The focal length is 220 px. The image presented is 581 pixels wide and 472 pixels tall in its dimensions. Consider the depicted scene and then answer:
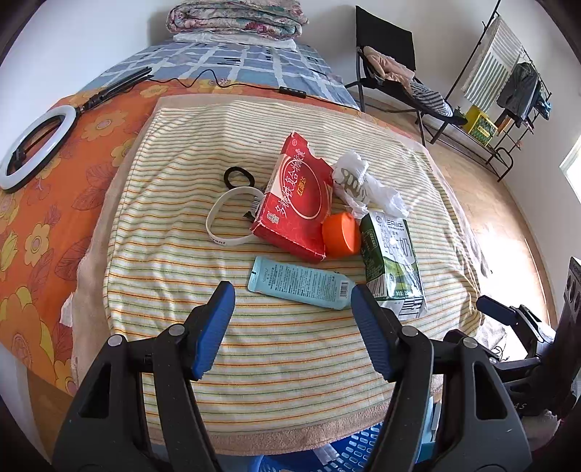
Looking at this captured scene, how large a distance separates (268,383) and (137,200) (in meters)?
0.229

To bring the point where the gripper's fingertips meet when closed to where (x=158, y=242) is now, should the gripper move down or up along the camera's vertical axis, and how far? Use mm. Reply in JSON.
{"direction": "up", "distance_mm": 22}

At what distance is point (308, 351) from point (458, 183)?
1625 mm

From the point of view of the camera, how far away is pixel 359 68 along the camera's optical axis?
42.19 inches

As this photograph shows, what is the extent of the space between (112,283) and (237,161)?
208 millimetres

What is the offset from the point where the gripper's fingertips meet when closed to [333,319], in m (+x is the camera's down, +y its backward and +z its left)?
(0.053, -0.071, -0.041)

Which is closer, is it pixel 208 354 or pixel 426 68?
pixel 208 354

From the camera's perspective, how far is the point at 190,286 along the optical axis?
181 mm

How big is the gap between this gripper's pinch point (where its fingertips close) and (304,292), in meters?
0.075

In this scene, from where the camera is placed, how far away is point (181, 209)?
0.218 m

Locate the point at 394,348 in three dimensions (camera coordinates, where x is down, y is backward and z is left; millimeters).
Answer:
(42, -65, -37)

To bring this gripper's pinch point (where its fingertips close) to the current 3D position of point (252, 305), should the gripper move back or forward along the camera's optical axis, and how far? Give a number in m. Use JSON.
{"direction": "forward", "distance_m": 0.058}

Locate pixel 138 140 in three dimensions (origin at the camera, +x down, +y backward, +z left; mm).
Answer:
(-134, -263, 231)

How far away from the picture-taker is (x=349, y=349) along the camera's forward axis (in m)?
0.190

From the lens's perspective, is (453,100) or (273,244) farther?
(453,100)

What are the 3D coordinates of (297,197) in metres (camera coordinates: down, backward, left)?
(-0.032, -0.225, -0.006)

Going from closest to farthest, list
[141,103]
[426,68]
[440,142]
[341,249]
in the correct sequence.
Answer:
[341,249] → [141,103] → [426,68] → [440,142]

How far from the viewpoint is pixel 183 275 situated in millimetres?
184

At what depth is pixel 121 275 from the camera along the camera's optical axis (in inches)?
6.38

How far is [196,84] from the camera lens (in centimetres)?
41.0

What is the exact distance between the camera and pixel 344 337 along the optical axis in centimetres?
19.5

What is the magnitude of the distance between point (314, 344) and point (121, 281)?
188 mm

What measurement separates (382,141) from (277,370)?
0.456 meters

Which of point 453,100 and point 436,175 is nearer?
point 436,175

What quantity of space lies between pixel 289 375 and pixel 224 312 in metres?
0.116

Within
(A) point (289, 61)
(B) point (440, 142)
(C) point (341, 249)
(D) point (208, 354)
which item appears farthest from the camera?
(B) point (440, 142)

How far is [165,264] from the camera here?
0.594 feet
